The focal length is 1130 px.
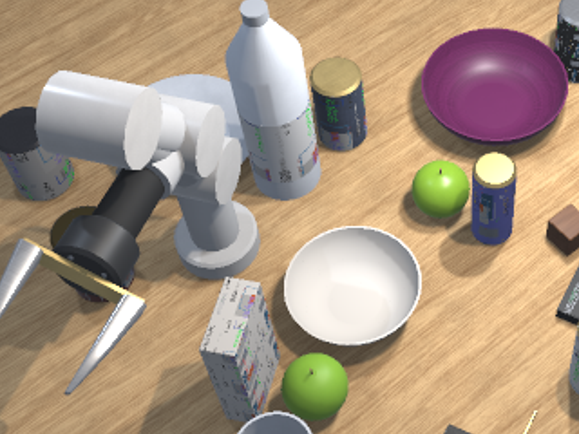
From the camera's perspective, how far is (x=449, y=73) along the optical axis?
5.122 ft

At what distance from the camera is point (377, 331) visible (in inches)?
53.54

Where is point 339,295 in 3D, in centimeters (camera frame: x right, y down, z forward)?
(6.2, 9.7, 140.3)

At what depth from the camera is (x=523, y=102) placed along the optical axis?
153.7 centimetres

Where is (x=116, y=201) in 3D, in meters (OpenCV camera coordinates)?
(-0.164, -0.015, 1.136)

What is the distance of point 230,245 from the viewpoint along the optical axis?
142.6 cm

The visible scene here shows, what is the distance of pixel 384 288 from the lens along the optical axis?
140.0 cm

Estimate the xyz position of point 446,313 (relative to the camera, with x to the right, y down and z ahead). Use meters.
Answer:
(0.190, 0.118, 1.375)

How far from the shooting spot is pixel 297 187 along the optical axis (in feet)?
4.845

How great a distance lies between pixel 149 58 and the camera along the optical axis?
166.1cm

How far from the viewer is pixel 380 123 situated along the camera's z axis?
5.083ft

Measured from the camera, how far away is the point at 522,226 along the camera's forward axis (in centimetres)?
143.0
